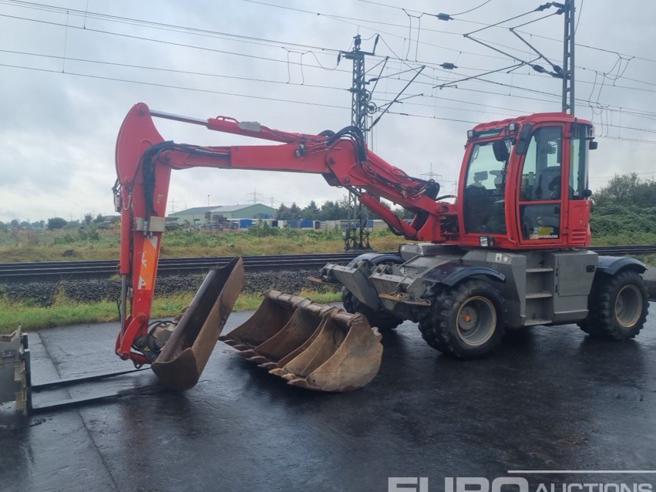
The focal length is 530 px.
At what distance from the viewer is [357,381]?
5.91 metres

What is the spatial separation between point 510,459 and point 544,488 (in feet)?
1.43

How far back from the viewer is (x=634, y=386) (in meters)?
6.35

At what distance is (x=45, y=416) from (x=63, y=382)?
922 millimetres

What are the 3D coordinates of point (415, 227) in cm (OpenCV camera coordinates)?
(146, -32, 890)

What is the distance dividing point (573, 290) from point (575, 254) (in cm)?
53

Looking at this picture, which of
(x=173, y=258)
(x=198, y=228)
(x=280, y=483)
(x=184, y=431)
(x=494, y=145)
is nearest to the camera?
(x=280, y=483)

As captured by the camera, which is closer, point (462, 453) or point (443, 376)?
point (462, 453)

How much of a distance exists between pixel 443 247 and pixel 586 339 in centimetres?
272

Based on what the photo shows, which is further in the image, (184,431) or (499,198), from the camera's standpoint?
(499,198)

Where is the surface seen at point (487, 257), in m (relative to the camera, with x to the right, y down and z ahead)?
(2.32, 0.17, 7.85)

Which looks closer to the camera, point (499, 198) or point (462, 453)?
point (462, 453)

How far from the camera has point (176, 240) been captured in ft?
94.1

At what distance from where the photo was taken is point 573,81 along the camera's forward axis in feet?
51.3

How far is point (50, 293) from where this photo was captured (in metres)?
12.6

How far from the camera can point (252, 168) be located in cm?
681

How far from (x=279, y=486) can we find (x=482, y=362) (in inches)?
162

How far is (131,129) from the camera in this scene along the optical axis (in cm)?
591

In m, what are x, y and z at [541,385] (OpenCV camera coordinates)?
(2.49, 1.63, 6.33)

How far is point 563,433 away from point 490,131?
4.88m

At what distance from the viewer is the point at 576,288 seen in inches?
320

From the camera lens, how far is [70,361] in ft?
23.2

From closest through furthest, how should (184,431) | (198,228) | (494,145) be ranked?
(184,431) < (494,145) < (198,228)
